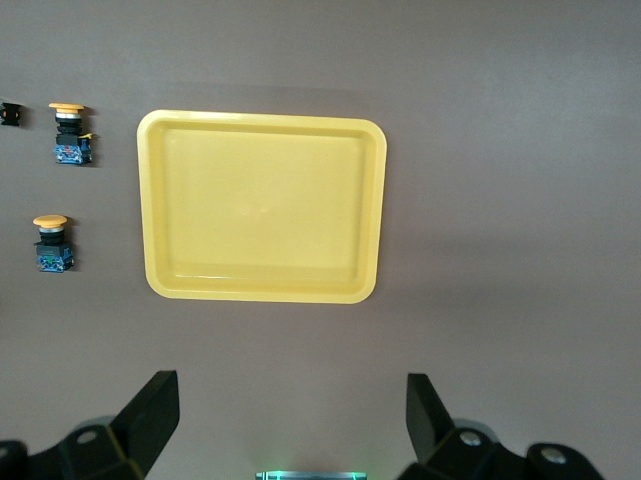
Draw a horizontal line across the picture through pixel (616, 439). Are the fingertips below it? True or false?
False
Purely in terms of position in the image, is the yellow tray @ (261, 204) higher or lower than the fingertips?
Higher
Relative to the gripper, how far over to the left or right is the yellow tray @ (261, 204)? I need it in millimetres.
left 75
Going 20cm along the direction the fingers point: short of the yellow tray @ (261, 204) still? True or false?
True
